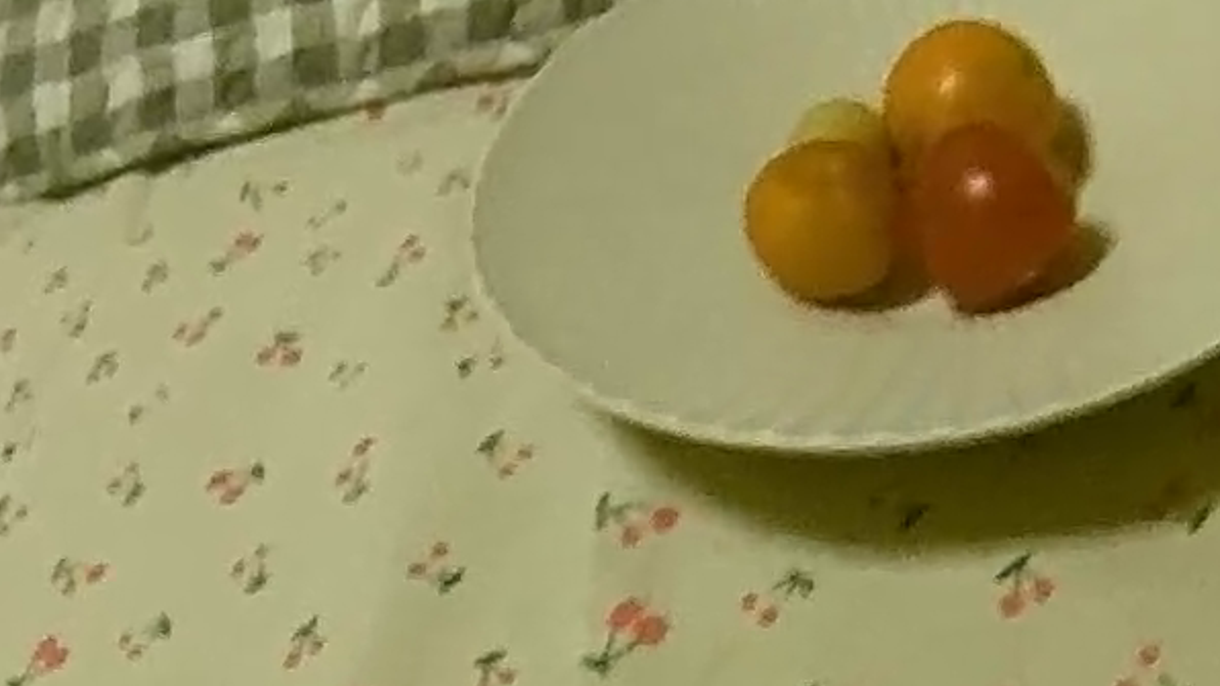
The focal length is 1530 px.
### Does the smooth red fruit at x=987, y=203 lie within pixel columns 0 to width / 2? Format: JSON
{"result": "no"}

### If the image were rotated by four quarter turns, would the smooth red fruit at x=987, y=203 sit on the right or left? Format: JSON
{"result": "right"}

